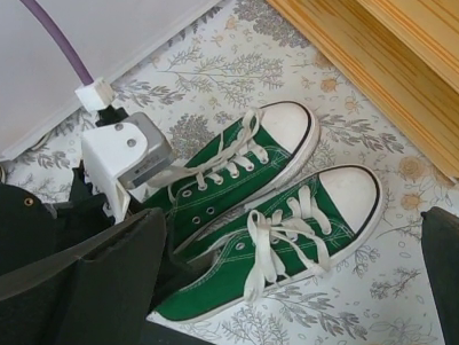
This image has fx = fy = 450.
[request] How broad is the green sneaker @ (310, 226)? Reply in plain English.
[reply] 8 cm
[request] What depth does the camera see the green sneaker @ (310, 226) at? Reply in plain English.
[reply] Roughly 44 cm.
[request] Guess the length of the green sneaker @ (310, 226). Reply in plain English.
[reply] Around 25 cm, longest side.
